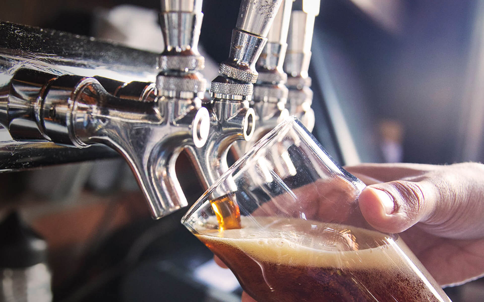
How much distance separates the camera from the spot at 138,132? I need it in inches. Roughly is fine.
13 in

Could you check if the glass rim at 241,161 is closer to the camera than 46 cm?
Yes

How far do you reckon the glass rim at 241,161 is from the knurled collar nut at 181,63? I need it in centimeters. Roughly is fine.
6 cm

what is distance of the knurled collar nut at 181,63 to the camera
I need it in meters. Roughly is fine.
0.32 m

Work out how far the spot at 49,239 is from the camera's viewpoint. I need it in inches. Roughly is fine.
17 in

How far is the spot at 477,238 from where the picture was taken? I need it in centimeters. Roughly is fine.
49 cm

